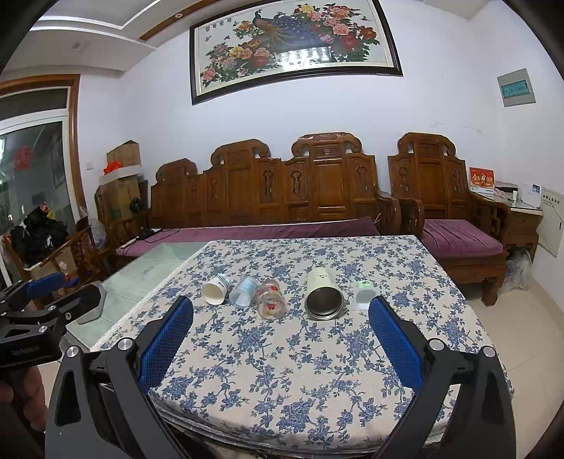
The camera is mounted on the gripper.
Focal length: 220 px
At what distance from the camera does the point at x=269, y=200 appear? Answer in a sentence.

Measured from the camera, the point at x=269, y=200 is 5.4 feet away.

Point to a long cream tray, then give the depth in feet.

The camera can't see the long cream tray from here.

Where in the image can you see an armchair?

x=455, y=226

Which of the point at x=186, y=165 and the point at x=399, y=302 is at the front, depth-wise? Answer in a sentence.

Looking at the point at x=186, y=165 and the point at x=399, y=302, what sits nearer the lens is the point at x=399, y=302.

